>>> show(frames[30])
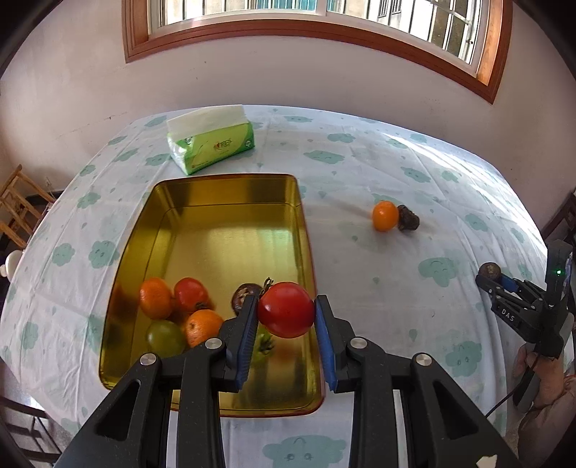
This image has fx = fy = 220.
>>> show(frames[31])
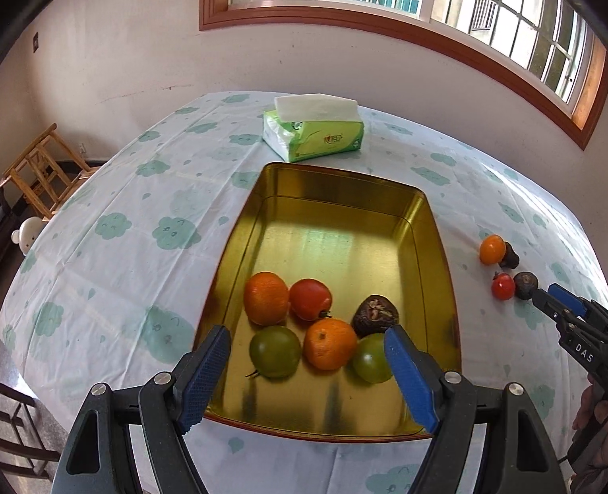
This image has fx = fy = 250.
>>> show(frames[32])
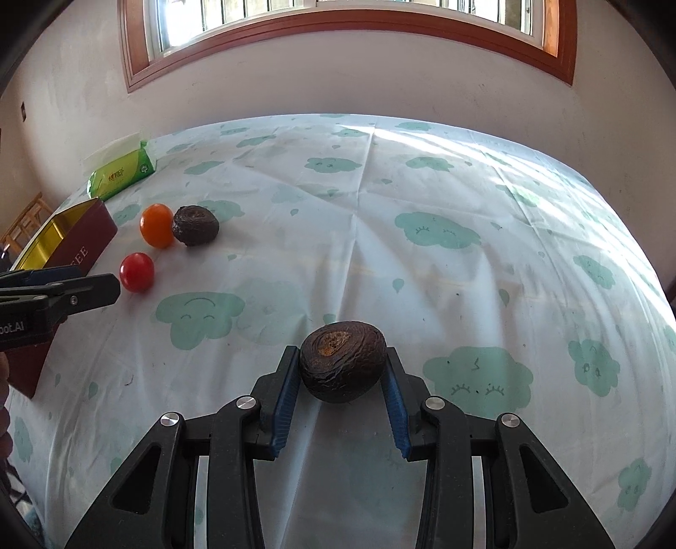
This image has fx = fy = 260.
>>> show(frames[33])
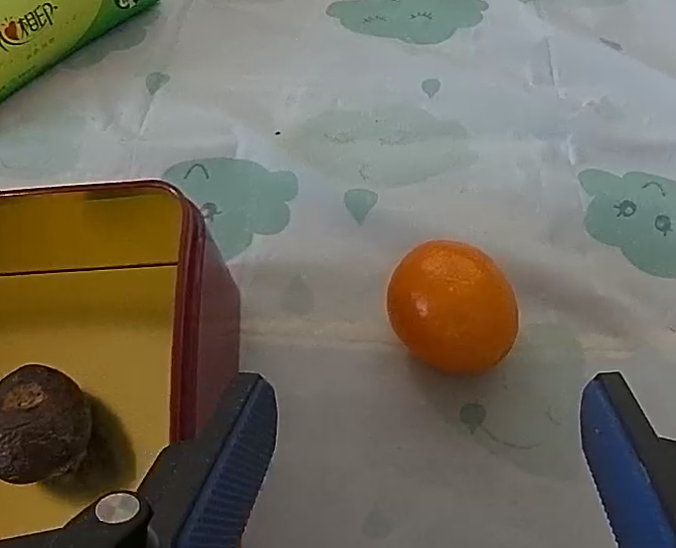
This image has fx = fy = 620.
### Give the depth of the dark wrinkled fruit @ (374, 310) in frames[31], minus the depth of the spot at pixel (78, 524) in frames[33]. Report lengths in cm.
10.4 centimetres

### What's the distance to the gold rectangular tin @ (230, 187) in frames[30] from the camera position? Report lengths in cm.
25.5 centimetres

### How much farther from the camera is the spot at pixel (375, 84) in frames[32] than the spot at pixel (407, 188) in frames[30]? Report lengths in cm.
20.1 centimetres

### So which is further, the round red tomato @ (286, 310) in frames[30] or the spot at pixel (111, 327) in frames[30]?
The spot at pixel (111, 327) in frames[30]

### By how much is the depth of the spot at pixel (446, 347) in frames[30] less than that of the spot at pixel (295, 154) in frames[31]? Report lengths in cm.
14.5 centimetres

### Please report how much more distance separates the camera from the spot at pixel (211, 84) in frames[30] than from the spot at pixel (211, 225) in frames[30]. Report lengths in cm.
37.3 centimetres

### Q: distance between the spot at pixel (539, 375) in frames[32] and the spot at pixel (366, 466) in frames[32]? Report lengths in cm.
11.2 centimetres

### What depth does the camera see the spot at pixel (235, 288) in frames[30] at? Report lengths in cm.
21.3 centimetres

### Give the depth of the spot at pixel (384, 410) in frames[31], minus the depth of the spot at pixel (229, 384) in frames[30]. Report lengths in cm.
8.5 centimetres

